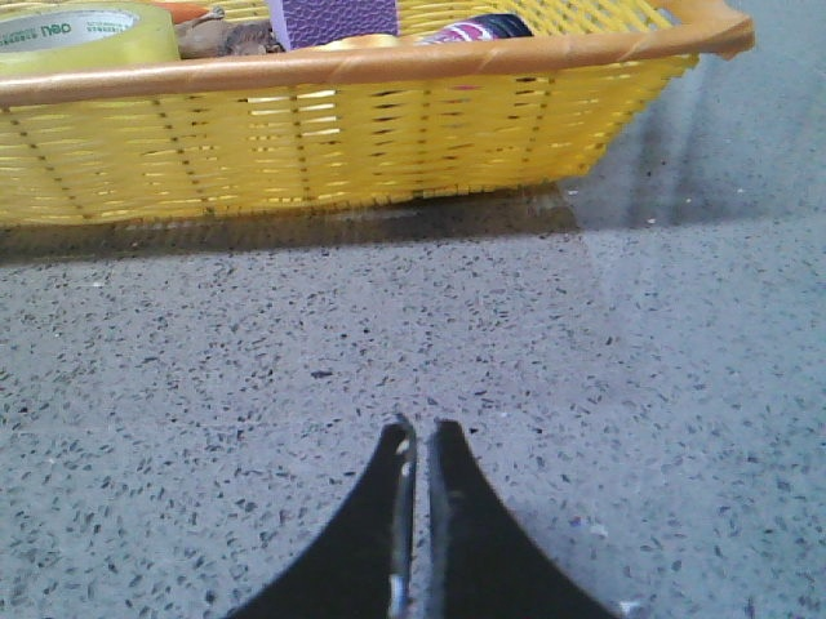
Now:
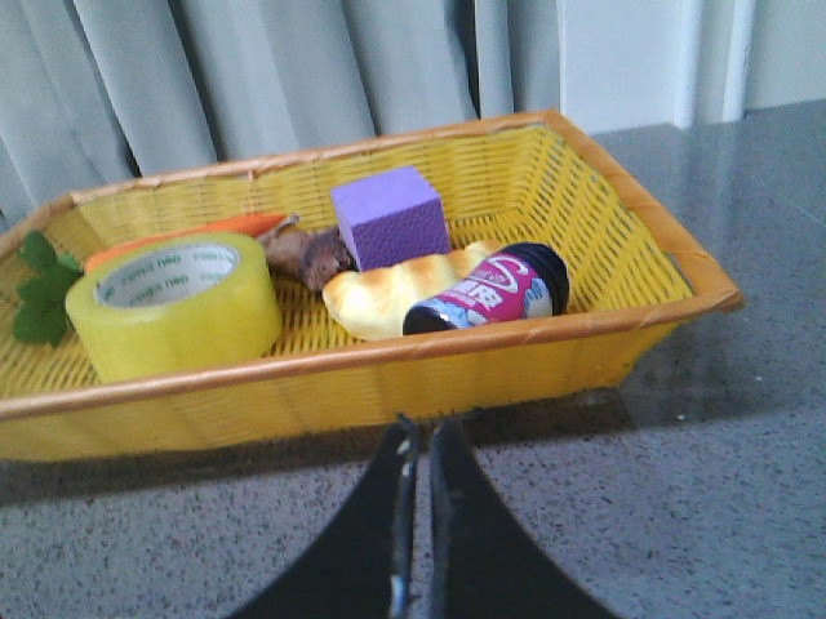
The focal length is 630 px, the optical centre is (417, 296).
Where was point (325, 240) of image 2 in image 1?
[252, 28]
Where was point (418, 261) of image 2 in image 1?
[360, 37]
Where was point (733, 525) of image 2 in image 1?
[706, 317]
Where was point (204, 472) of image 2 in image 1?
[77, 252]
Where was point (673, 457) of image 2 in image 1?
[640, 255]
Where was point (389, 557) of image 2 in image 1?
on the gripper
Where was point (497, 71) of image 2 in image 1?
out of view
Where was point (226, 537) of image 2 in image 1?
[95, 313]
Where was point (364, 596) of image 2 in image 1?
on the gripper
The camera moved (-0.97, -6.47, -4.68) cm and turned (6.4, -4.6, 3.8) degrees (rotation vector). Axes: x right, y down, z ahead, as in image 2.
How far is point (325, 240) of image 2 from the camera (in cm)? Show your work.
In image 1: (252, 28)
Lens distortion: small
With the camera's turn undone = (252, 28) rotated by (-6.4, 4.6, -3.8) degrees = (296, 121)
Disparity in y = 121 − 240 = -119 px
Pixels from centre = 121 − 296 = -175 px
Depth = (focal length × move down − pixels from centre × move ahead) / disparity = (630 × (-6.47) − (-175) × (-4.68)) / (-119) = (-4076.1 − 819) / (-119) = -4895.1 / (-119) = 41.1 cm
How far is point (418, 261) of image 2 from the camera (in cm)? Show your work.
In image 1: (360, 37)
Lens distortion: small
With the camera's turn undone = (360, 37) rotated by (-6.4, 4.6, -3.8) degrees = (398, 119)
Disparity in y = 119 − 261 = -142 px
Pixels from centre = 119 − 296 = -177 px
Depth = (focal length × move down − pixels from centre × move ahead) / disparity = (630 × (-6.47) − (-177) × (-4.68)) / (-142) = (-4076.1 − 828.36) / (-142) = -4904.46 / (-142) = 34.5 cm
